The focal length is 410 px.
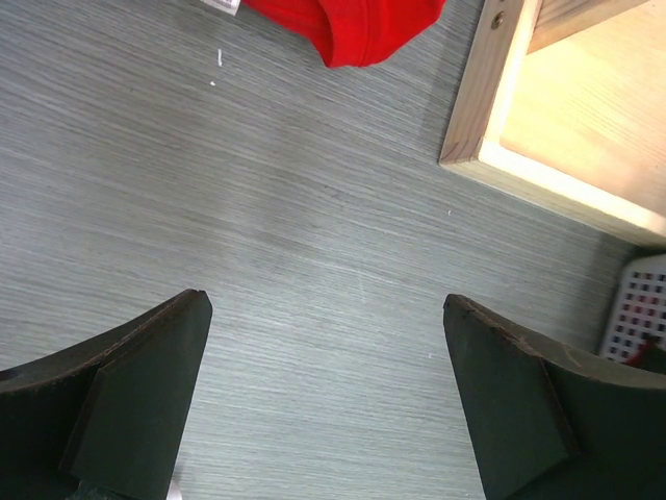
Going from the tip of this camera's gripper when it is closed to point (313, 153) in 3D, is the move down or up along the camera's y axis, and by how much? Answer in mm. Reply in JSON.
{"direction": "up", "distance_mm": 89}

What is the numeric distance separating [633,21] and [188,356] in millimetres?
458

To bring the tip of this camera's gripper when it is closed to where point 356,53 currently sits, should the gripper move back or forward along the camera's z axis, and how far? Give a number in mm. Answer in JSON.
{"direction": "forward", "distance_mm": 90}

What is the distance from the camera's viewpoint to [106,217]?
258mm

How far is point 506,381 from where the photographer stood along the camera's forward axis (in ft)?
0.32

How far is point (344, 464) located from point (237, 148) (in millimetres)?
257

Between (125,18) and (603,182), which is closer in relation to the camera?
(125,18)

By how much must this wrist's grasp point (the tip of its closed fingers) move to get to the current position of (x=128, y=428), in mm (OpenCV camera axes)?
(-43, 21, -59)

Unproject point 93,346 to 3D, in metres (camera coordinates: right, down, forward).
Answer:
(-0.055, 0.021, 0.092)

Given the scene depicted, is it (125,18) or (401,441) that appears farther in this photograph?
(401,441)

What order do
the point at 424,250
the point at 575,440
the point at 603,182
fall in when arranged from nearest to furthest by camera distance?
1. the point at 575,440
2. the point at 424,250
3. the point at 603,182

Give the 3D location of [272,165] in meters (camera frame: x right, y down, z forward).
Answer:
(-0.043, -0.061, 0.285)

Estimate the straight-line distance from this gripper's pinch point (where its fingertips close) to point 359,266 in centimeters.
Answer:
16.6

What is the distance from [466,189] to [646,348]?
8.25 inches

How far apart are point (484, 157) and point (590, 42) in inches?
7.29

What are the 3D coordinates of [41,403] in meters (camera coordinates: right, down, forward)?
(-0.046, 0.024, 0.063)

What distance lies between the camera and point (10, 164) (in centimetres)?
23.9

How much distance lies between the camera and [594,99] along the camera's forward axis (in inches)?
14.14

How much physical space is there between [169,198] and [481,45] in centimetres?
25.4

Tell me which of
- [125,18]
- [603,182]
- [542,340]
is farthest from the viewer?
[603,182]

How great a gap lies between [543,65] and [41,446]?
0.40 meters

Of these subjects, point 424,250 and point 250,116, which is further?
point 424,250

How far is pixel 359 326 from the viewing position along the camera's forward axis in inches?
12.54

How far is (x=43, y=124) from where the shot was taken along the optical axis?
242mm

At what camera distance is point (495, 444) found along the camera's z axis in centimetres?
10.3

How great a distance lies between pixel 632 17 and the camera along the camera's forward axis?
361mm

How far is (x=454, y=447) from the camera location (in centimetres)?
35.8
